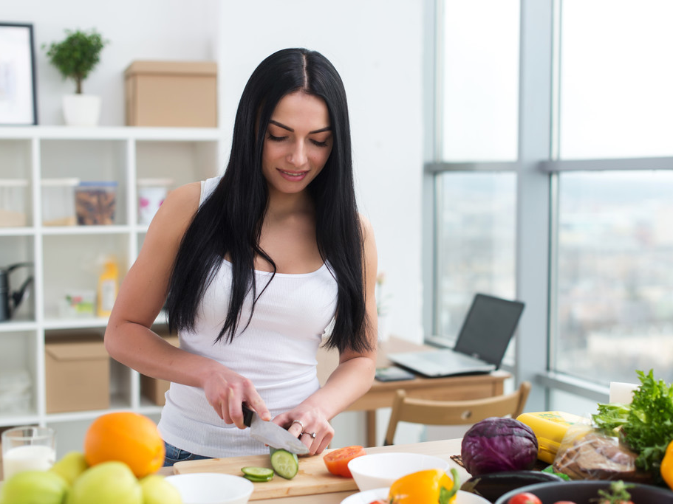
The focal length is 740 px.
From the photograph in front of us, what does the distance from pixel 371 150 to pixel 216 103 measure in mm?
757

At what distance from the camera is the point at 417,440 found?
3.66 meters

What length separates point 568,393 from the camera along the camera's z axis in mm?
3166

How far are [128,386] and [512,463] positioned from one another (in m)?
2.46

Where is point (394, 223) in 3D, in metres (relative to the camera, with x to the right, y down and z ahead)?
(0.27, -0.13, 3.52)

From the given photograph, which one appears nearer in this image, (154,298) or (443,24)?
(154,298)

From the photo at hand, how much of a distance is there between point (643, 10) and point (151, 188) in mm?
2057

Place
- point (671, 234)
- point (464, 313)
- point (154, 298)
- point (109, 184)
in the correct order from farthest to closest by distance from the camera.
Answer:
point (464, 313)
point (109, 184)
point (671, 234)
point (154, 298)

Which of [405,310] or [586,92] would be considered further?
[405,310]

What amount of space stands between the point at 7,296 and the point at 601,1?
266cm

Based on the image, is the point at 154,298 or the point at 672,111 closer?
the point at 154,298

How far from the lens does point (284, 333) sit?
1.49 meters

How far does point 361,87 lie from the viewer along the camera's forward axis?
341cm

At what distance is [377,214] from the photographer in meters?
3.50

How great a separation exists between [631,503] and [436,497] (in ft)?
0.70

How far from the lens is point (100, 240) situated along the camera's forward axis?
3374mm

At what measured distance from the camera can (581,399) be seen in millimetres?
3092

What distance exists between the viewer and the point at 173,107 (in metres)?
3.12

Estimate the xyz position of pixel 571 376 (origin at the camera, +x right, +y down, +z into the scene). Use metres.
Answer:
(1.00, 0.53, 3.17)

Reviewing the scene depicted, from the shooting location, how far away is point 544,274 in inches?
129

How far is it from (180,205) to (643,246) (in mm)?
1947

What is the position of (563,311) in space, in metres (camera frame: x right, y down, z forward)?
(0.98, 0.26, 3.21)

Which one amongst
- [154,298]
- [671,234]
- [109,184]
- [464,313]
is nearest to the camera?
[154,298]
